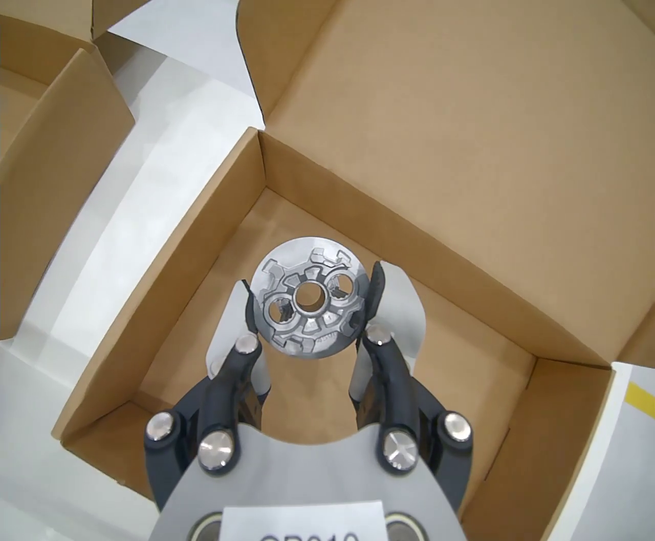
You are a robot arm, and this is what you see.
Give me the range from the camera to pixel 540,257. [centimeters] 15.1 cm.
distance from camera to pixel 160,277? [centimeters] 13.8 cm.
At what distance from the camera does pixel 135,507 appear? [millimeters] 176 mm.
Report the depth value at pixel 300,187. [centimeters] 18.3 cm.
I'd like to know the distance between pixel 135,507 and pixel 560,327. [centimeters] 34.7 cm.
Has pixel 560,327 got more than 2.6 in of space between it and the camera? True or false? True.
